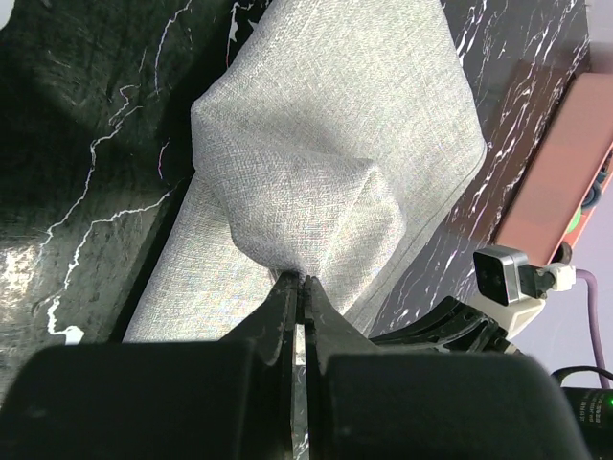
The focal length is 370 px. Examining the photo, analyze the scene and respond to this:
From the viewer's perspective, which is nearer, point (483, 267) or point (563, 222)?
point (483, 267)

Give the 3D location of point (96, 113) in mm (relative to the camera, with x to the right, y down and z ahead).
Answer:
(-74, -42, 129)

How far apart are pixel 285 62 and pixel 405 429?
16.3 cm

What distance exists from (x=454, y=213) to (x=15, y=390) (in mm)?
433

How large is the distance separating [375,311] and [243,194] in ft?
0.87

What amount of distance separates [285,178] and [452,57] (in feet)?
0.56

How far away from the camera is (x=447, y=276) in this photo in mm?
499

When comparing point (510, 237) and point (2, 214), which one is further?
point (510, 237)

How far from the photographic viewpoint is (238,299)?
0.20m

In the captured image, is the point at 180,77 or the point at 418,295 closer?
the point at 180,77

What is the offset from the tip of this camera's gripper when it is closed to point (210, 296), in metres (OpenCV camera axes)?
(-0.047, 0.012, 0.039)

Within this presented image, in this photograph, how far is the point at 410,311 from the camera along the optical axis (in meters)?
0.45

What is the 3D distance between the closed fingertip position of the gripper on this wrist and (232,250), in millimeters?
50

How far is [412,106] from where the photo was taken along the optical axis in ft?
0.78

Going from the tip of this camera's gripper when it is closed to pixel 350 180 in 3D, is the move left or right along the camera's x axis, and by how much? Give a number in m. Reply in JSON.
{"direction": "right", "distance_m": 0.020}

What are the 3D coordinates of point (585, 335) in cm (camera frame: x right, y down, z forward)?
(54.6, 20.1, 72.6)

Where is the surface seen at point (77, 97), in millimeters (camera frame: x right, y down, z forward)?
(-77, -45, 123)

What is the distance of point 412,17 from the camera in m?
0.20

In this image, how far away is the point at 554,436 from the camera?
0.03m

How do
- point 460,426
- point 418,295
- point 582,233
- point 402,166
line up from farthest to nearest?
point 582,233, point 418,295, point 402,166, point 460,426

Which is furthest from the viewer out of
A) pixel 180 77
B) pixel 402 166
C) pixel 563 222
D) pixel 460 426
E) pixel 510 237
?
pixel 510 237

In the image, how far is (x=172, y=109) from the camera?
0.15 metres

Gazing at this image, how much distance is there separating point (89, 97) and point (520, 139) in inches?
20.01

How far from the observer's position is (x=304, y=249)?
14.3 centimetres

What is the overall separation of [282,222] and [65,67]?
86mm

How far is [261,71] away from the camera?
15.8 centimetres

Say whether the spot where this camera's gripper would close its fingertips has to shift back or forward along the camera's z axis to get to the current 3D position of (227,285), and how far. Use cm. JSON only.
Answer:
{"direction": "forward", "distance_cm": 4.2}
